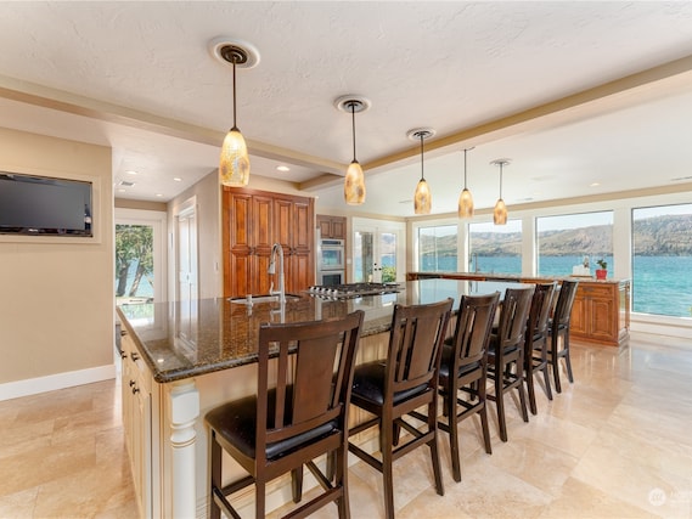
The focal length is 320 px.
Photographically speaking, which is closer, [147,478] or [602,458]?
[147,478]

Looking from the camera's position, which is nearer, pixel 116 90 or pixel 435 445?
pixel 435 445

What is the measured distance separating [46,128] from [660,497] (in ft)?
16.1

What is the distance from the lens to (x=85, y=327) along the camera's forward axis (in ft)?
10.5

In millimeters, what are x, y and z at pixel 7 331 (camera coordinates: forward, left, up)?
(2871, 2965, -630)

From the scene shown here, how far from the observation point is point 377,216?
809cm

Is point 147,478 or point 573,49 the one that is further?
point 573,49

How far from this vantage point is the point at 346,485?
1.29 metres

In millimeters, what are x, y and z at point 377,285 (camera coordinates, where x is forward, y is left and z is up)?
(3257, -322, -258)

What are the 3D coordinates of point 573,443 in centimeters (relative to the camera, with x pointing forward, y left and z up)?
(206, -146, -118)

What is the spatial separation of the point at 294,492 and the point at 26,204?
334 centimetres

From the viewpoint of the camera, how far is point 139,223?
6.04 m

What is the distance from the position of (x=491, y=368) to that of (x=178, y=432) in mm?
2293

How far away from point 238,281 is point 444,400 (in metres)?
2.87

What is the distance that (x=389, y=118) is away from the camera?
2.55 m

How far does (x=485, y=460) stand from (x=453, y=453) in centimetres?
33

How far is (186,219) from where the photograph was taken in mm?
5513

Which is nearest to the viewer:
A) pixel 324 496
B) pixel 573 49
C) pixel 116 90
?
pixel 324 496

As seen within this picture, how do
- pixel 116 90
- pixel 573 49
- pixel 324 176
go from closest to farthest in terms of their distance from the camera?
pixel 573 49 < pixel 116 90 < pixel 324 176

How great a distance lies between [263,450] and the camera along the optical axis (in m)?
1.04

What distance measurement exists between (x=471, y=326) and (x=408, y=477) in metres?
0.90

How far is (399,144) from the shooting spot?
312cm

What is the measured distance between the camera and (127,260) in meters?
6.04
